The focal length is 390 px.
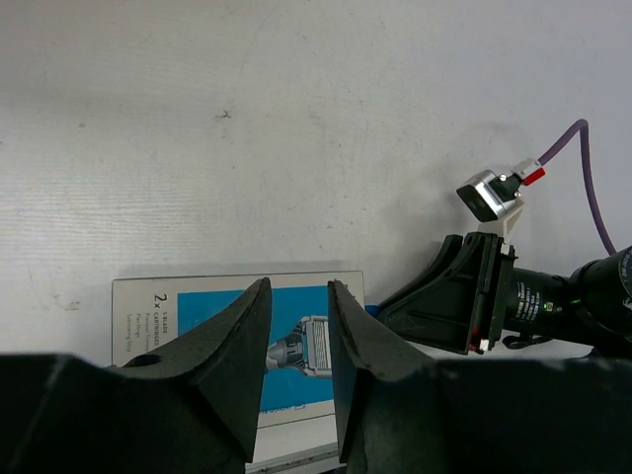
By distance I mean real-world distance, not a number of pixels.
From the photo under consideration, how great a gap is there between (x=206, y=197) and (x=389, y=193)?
0.585ft

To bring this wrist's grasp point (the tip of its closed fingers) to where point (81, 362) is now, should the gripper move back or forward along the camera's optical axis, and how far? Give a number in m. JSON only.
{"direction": "back", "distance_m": 0.115}

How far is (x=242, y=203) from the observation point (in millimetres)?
325

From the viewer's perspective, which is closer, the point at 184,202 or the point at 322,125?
the point at 184,202

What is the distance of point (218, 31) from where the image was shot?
0.33 metres

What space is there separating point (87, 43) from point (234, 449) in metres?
0.32

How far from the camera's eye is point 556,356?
457mm

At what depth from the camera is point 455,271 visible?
32.0cm

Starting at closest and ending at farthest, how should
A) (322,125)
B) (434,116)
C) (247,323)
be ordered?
1. (247,323)
2. (322,125)
3. (434,116)

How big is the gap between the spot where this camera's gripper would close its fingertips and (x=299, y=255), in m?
0.19

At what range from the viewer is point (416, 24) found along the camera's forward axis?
42.5cm

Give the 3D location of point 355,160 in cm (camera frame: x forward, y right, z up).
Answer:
(37.5, 4.0, 7.8)

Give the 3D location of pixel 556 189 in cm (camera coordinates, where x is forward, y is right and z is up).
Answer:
(49.6, 31.3, 6.8)

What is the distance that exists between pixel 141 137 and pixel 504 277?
0.30 m

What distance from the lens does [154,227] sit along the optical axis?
0.967 ft

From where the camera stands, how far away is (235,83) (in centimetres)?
33.3

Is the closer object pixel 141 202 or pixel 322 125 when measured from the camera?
pixel 141 202

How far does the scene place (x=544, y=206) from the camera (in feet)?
1.58

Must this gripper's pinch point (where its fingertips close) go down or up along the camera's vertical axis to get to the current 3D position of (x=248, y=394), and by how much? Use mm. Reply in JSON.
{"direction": "down", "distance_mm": 21}

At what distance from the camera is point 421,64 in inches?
16.63

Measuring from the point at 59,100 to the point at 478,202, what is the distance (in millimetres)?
343

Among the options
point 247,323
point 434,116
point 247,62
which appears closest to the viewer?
point 247,323

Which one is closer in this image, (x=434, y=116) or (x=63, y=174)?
(x=63, y=174)

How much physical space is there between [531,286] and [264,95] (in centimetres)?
28.1

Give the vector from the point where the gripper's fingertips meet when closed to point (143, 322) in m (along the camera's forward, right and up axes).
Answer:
(0.131, -0.119, -0.042)

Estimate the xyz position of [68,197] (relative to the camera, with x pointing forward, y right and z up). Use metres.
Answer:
(0.273, -0.174, 0.032)
